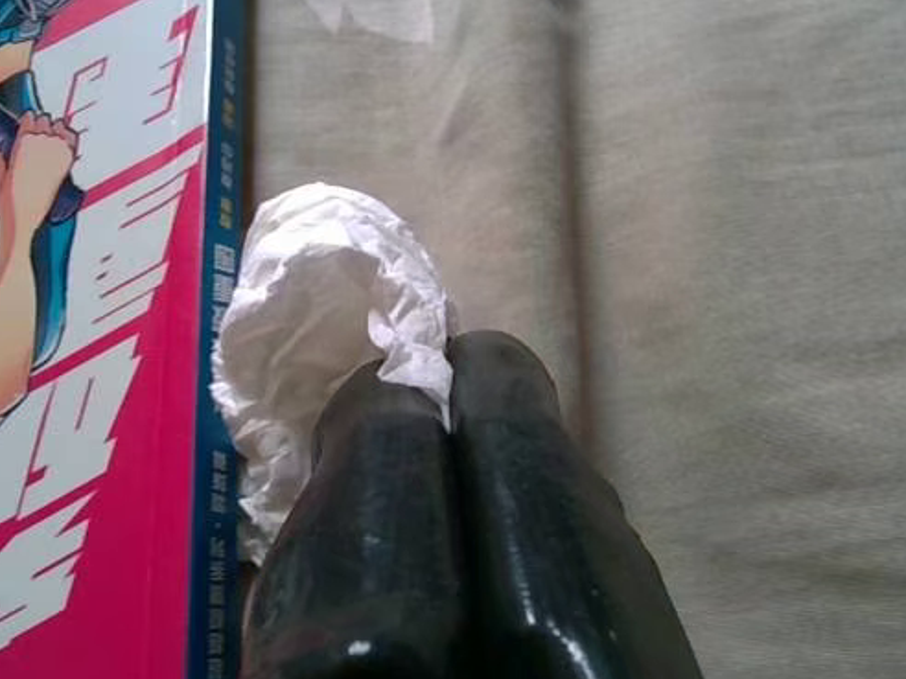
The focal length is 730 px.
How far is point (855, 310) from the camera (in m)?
0.113
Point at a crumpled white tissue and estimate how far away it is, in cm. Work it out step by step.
Position in the image: (317, 300)
Endpoints: (212, 390), (447, 340)
Span in pixels = √((447 − 212)² + (390 − 340)²) = 240 px
Real span ≈ 3.4 cm
Depth = focal length × real span ÷ span in pixels = 730 × 3.4 ÷ 240 = 10.3 cm
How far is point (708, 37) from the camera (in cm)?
13.5
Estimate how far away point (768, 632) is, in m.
0.099
